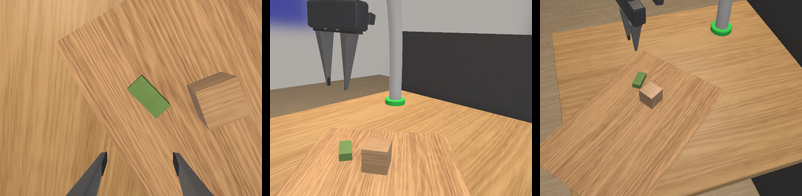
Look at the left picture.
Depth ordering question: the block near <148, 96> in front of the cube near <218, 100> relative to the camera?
Nope.
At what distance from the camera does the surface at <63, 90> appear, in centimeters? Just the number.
32.5
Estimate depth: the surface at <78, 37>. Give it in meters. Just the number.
0.302
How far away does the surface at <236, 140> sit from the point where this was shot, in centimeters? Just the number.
32.3
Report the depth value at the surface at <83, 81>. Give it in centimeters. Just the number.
31.8
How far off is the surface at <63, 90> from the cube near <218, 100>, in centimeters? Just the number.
23.5
